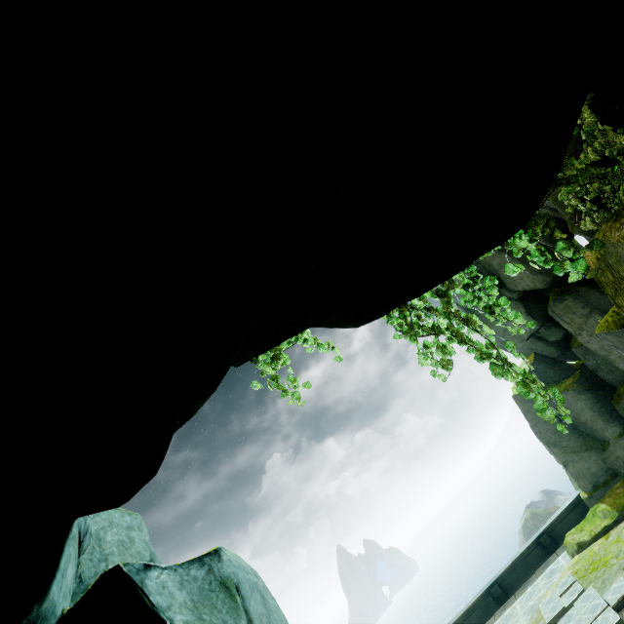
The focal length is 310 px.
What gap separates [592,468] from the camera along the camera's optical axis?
14719mm

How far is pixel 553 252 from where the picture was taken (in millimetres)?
14086

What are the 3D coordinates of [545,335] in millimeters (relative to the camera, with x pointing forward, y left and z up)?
(16875, -12630, -1292)

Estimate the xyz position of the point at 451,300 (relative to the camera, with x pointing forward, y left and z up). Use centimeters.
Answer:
(470, -211, 17)

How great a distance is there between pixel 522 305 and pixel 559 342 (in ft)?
10.3

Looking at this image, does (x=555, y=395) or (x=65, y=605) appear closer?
(x=65, y=605)

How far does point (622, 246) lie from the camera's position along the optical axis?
3.89 metres

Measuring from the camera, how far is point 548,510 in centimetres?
4462

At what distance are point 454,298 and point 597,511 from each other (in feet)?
38.4

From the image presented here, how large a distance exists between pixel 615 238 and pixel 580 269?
0.52 metres

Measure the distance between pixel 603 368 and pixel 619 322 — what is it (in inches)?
550

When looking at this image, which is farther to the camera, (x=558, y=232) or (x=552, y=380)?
(x=552, y=380)

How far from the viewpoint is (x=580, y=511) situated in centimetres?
1623

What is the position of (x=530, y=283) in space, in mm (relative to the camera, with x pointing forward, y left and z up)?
(14891, -10447, 1373)

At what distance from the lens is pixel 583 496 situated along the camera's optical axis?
48.6 feet

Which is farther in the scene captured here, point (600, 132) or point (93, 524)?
point (600, 132)

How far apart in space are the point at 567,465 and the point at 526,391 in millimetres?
16594

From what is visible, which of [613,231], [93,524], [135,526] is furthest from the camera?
[613,231]

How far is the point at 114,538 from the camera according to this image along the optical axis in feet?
9.62

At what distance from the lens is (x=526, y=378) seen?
3973mm

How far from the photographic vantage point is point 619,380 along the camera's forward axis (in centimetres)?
1438

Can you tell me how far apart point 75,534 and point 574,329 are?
60.2 ft

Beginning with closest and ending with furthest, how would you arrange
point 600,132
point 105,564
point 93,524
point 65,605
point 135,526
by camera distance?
point 65,605 → point 105,564 → point 93,524 → point 135,526 → point 600,132
